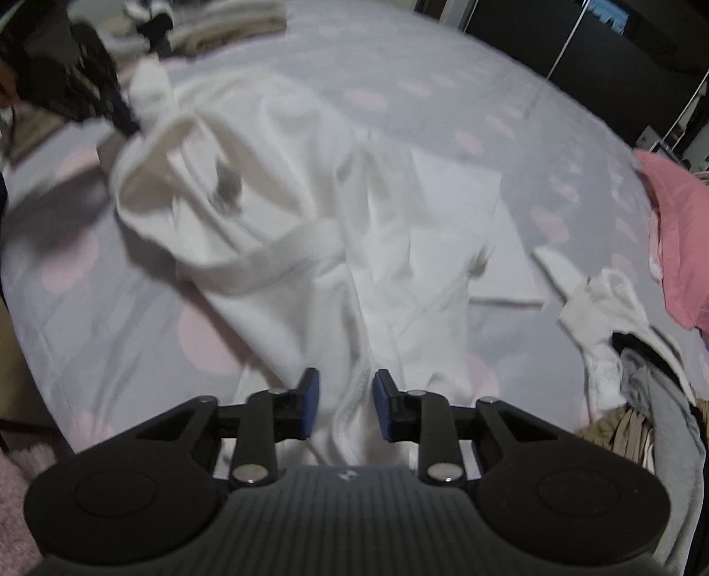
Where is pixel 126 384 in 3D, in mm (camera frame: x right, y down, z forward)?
(-154, 60, 188)

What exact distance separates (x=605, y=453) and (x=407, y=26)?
1235 millimetres

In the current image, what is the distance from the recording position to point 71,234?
23.0 centimetres

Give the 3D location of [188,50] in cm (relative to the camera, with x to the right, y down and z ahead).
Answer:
(-28.3, -44.5, 40.9)

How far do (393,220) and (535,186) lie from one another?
30.4 centimetres

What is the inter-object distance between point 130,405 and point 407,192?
27.2 centimetres

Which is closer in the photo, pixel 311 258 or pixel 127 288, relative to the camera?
pixel 311 258

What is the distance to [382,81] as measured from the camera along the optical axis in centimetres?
47.7

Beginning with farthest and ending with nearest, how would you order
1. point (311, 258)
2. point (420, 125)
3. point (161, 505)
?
point (420, 125), point (311, 258), point (161, 505)

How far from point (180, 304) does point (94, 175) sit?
0.218 meters

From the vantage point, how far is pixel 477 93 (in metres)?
0.556

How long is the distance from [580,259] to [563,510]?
0.411m

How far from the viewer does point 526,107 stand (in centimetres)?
60.6

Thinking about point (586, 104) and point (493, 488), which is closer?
point (493, 488)

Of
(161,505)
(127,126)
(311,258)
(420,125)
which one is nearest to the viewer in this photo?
(161,505)

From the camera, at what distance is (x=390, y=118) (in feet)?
1.324

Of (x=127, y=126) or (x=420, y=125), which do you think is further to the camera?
(x=420, y=125)

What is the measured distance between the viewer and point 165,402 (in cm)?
18.9

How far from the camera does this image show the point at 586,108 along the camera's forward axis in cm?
121.6

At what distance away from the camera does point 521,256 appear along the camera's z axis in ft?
1.030

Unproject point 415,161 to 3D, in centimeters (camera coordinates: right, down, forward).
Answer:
(8.1, -16.2, 35.8)

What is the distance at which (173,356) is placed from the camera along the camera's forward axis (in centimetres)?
20.5

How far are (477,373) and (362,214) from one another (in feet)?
0.494
